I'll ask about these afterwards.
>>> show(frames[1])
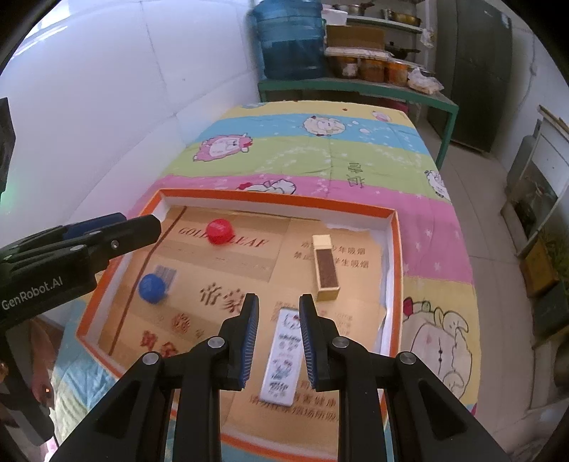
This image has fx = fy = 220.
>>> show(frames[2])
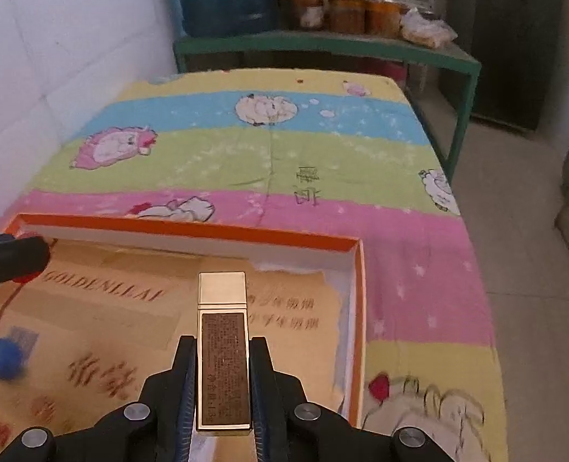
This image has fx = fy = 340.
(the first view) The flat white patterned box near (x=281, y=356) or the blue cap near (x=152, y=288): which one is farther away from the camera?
the blue cap

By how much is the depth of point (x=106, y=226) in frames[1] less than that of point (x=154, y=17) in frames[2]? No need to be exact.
56 cm

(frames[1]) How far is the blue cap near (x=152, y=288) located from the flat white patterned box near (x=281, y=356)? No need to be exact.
approx. 14 cm

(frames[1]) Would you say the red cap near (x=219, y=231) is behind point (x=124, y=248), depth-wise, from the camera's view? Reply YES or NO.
YES

